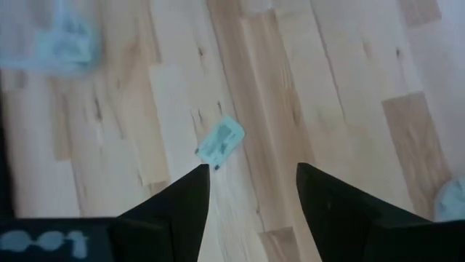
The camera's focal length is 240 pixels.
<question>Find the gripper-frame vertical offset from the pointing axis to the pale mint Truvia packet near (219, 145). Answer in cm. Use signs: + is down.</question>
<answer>5.3</answer>
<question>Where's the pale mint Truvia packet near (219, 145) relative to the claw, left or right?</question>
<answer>left</answer>
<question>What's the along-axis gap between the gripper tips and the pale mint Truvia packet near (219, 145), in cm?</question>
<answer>16.4</answer>
